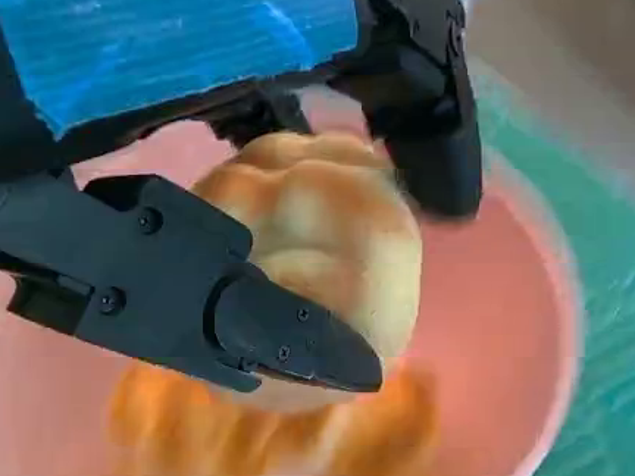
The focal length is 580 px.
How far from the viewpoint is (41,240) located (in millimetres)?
73

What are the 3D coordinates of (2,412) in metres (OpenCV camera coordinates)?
(-0.090, 0.050, 0.174)

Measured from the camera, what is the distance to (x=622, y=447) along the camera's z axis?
0.241 meters

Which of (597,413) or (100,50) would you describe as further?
(597,413)

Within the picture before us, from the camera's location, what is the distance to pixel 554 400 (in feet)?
0.520

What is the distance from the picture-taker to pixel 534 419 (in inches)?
6.38

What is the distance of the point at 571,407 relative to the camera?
256 mm

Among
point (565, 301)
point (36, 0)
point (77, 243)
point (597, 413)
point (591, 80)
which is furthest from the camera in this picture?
point (591, 80)

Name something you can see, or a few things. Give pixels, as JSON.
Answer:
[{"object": "pale bread roll", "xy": [321, 244]}]

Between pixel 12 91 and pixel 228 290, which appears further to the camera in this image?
pixel 228 290

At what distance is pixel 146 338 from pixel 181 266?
0.038ft

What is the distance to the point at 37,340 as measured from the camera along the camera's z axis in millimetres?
197

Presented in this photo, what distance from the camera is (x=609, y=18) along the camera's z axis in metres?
2.375

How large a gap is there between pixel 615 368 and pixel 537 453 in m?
0.152

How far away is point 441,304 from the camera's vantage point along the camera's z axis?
234 millimetres

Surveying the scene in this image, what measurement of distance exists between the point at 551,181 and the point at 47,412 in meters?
0.319

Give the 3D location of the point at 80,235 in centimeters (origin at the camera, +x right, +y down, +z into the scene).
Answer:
(-3.0, 0.0, 7.7)

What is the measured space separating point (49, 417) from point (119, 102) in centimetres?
15.7
